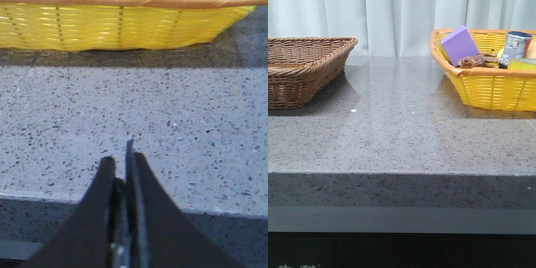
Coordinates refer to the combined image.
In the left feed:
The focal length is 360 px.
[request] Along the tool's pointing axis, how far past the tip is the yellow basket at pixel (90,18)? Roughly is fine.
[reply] Roughly 17cm.
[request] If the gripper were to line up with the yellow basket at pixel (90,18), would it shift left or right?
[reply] Left.
